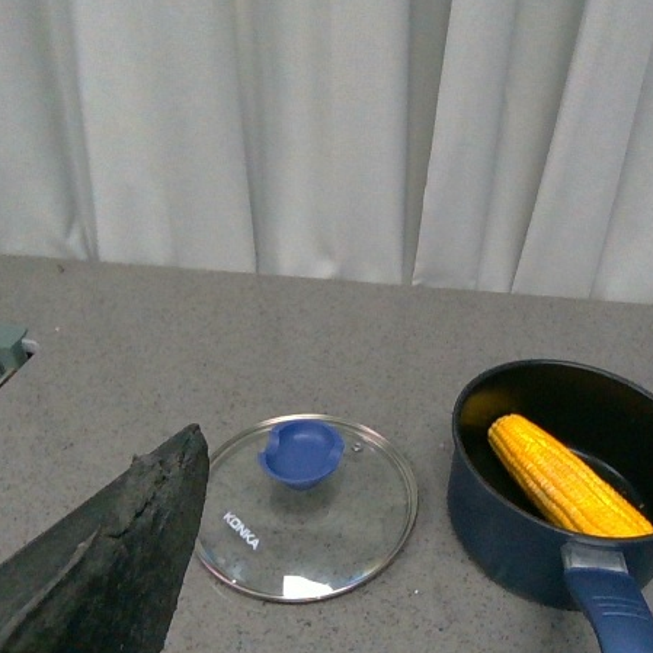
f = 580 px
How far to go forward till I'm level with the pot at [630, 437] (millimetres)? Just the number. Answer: 272
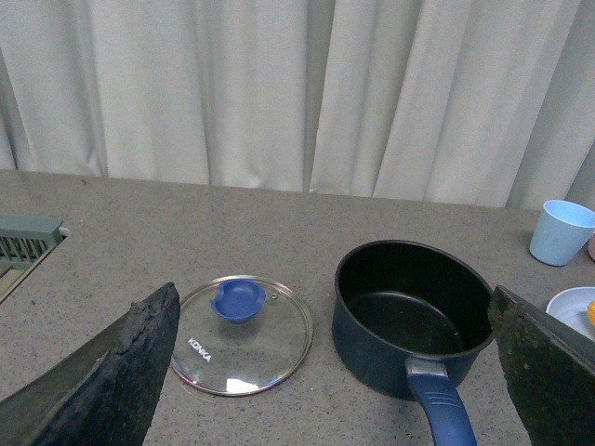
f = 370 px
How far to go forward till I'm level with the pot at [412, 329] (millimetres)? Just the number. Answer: 248
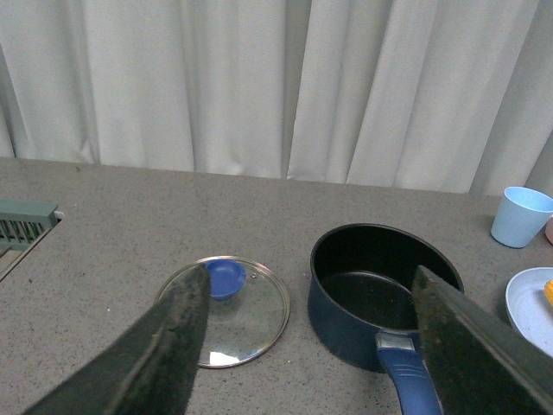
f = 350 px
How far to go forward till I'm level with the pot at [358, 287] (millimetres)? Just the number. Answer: 279
